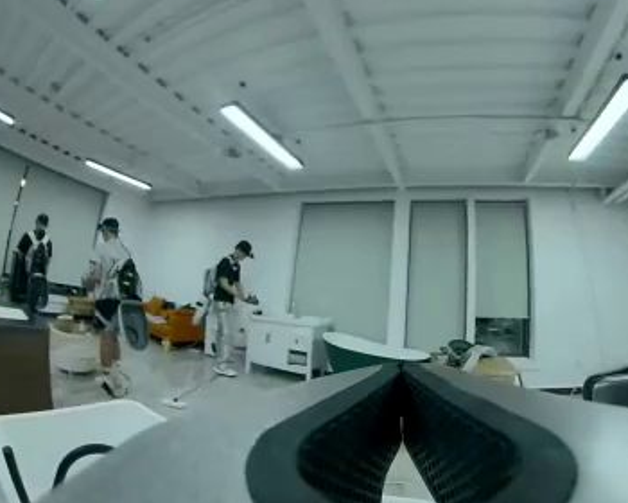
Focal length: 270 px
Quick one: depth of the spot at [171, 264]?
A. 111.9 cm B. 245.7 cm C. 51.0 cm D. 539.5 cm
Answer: D
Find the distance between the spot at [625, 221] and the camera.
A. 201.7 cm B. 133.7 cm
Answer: A
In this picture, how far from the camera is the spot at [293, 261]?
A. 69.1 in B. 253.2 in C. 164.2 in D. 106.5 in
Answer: C
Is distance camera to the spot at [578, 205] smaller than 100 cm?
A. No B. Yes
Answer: A
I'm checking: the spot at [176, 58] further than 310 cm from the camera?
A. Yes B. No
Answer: B
